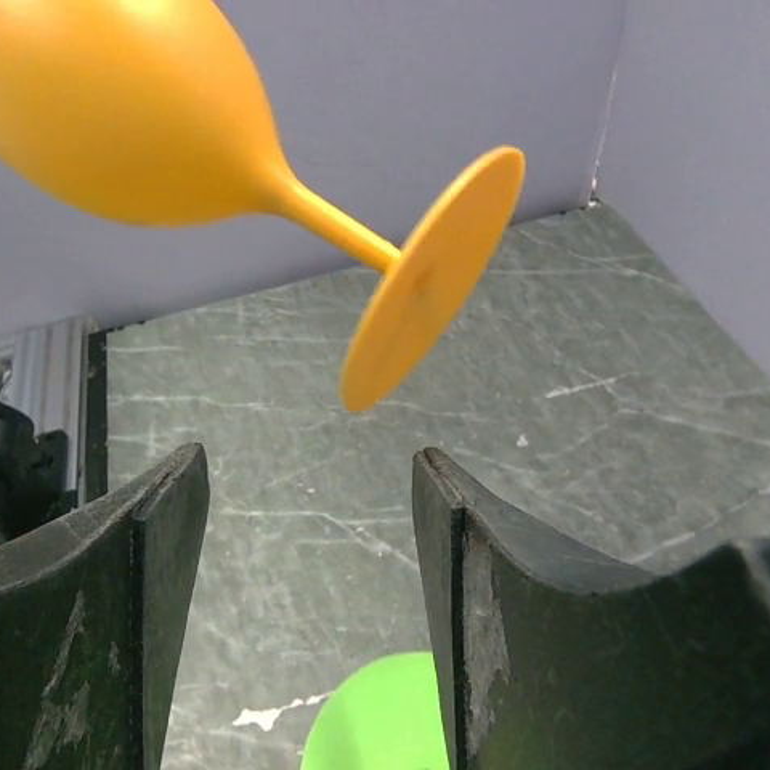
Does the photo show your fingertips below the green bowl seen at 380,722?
No.

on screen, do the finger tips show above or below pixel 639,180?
Below.

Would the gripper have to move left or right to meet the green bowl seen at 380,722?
Right.

